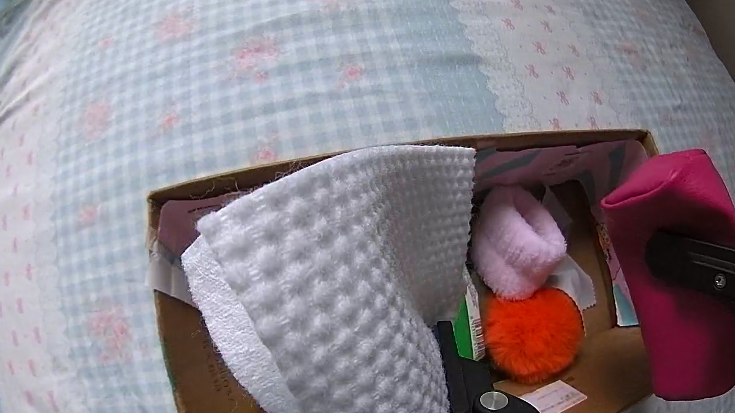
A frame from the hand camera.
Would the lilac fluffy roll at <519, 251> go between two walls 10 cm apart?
yes
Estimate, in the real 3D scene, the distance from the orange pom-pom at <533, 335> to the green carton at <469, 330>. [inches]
roughly 1.8 in
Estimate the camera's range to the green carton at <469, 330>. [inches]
roughly 9.1 in
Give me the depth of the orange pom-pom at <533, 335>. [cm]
roughly 23.0 cm
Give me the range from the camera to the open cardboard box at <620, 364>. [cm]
roughly 22.3 cm
